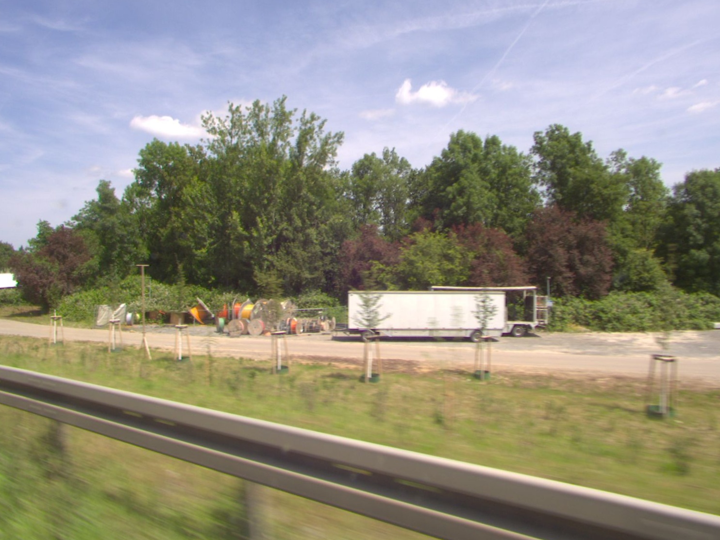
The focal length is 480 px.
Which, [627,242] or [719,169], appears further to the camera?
[719,169]

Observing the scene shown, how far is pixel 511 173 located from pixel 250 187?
82.3 feet

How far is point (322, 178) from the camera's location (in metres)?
44.8

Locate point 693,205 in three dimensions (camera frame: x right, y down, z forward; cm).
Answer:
(2906, -539, 4180)

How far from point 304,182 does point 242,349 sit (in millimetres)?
20621

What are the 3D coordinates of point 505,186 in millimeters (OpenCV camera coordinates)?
(14875, -8197, 49063)

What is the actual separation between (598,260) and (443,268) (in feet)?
41.8

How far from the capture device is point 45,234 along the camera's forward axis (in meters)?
58.7

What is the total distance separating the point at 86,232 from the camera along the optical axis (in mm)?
64230

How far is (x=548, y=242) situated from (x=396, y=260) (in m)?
12.8

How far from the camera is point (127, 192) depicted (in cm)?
6902

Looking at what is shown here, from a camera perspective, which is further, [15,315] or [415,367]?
[15,315]

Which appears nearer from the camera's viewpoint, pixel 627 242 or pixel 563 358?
pixel 563 358

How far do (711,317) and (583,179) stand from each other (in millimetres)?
14629

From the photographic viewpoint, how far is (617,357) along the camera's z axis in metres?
26.5

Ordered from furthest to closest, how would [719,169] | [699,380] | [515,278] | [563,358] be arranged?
[719,169]
[515,278]
[563,358]
[699,380]

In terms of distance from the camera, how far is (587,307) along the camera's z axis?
128 feet

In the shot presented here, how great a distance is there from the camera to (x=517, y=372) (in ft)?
75.7

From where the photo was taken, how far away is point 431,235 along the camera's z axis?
1655 inches

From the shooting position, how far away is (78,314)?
45.2 m

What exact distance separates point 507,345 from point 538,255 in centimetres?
1234

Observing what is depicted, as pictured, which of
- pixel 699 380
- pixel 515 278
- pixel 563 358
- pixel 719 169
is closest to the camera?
pixel 699 380

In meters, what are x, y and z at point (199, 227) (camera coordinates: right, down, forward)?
(-15.52, -3.96, 46.03)
